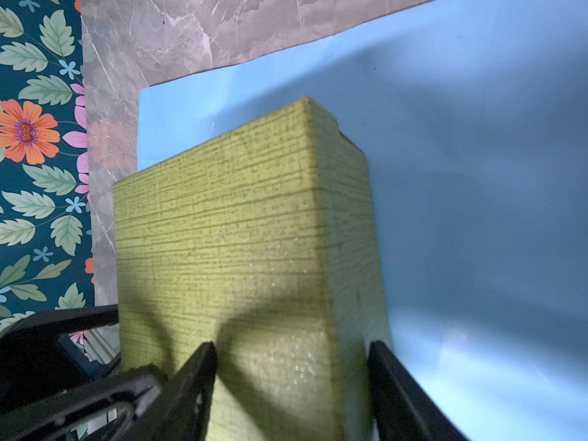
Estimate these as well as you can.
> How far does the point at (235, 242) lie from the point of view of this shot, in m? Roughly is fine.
Somewhere near 0.09 m.
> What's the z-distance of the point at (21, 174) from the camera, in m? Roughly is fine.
Close to 0.44 m.
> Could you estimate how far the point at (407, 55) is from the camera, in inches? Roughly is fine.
Somewhere near 5 in.
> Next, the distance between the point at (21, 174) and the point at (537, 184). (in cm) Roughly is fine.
It's about 69 cm.
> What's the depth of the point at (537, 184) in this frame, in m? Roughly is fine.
The camera is 0.10 m from the point at (537, 184).
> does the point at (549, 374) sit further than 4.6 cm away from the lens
yes
